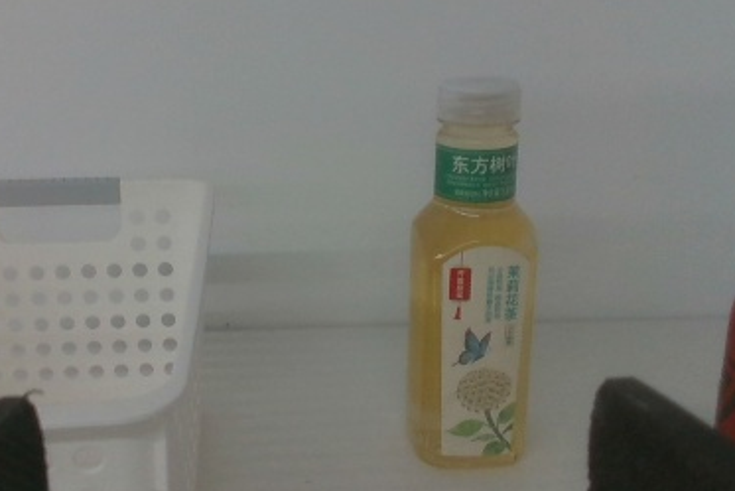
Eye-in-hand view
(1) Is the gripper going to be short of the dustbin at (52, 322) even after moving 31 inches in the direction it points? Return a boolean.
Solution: false
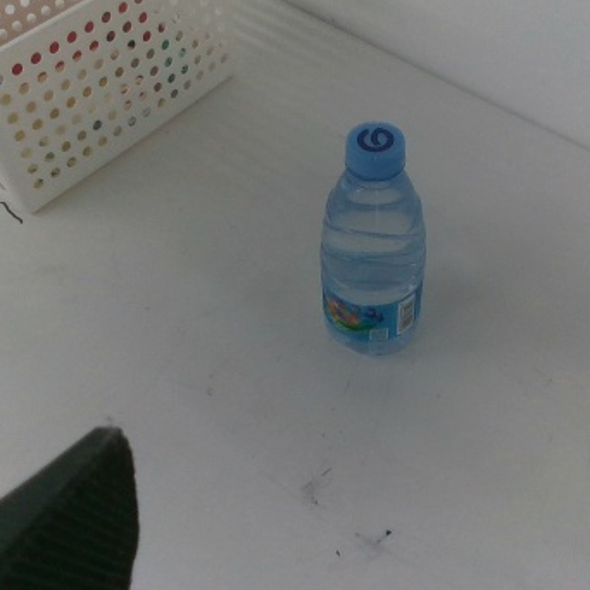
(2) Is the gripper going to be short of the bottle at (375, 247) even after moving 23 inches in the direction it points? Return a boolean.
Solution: false
